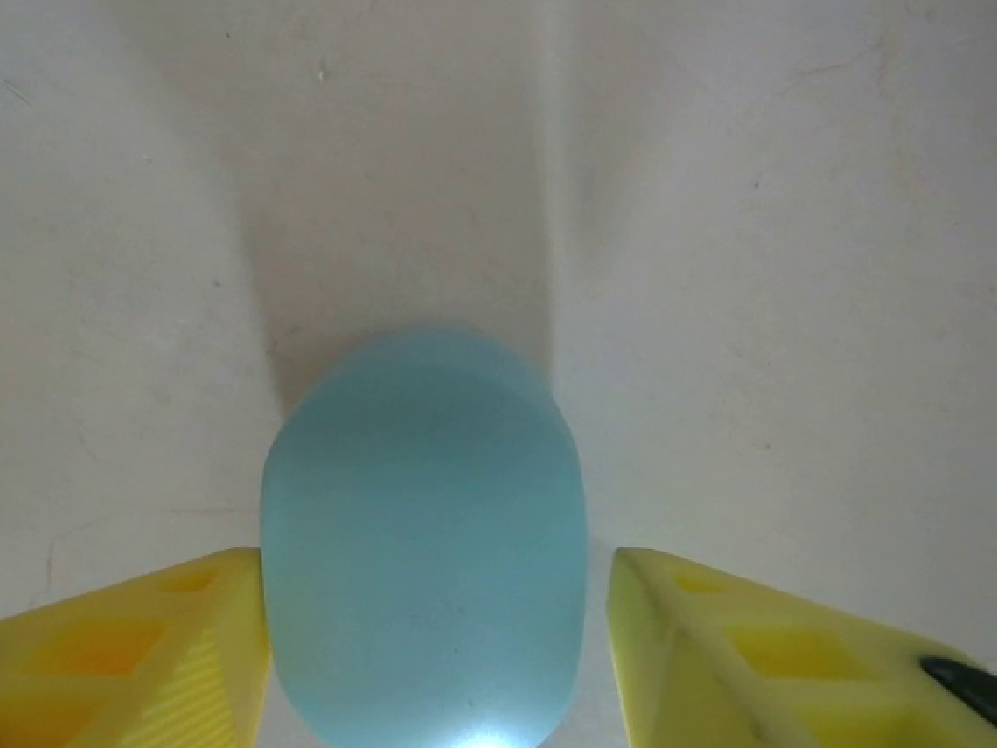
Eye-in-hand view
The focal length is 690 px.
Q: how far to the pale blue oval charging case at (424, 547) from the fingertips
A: 0.016 meters
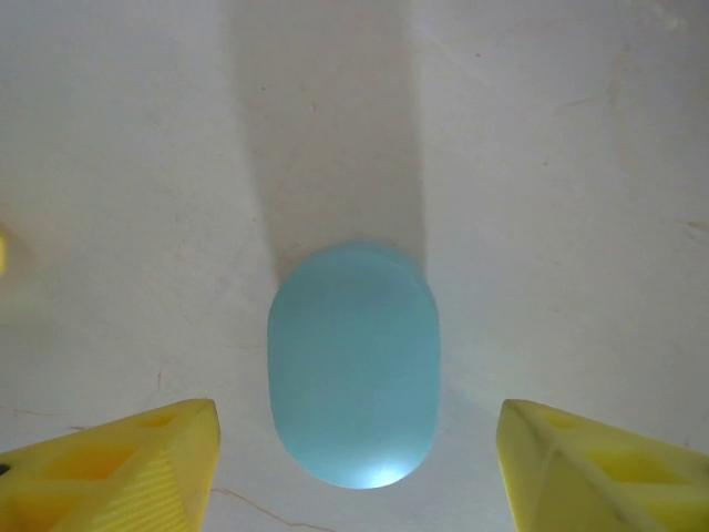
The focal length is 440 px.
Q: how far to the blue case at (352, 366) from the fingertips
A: 0.012 meters
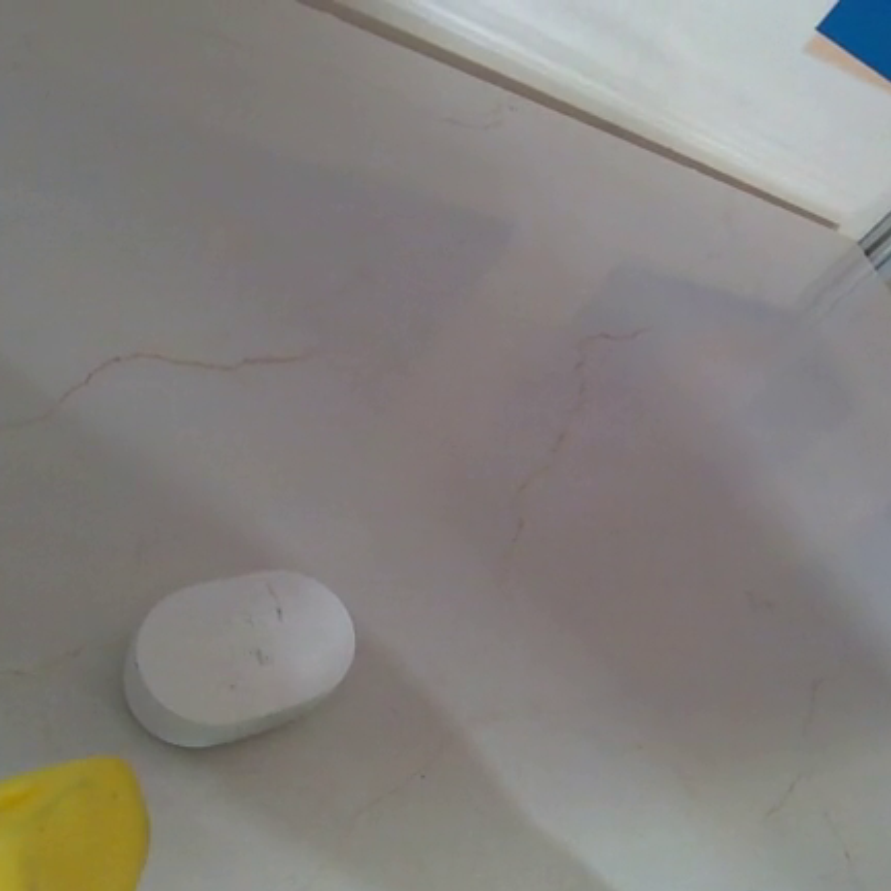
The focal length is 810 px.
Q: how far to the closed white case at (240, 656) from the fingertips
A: 0.138 meters
